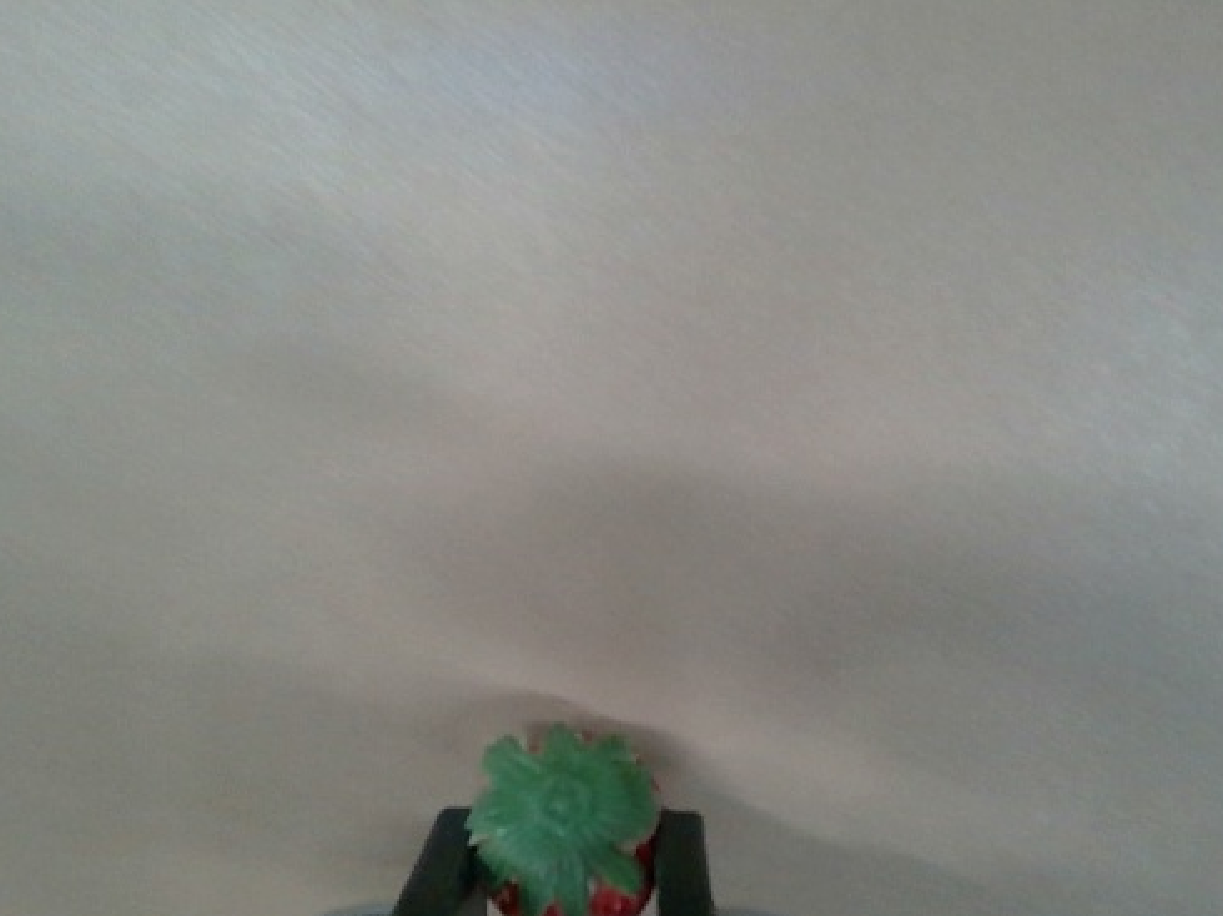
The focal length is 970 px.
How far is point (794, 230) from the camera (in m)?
0.152
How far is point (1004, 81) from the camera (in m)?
0.147
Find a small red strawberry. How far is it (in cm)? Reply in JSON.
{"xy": [562, 824], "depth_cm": 13.9}
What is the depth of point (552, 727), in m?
0.157
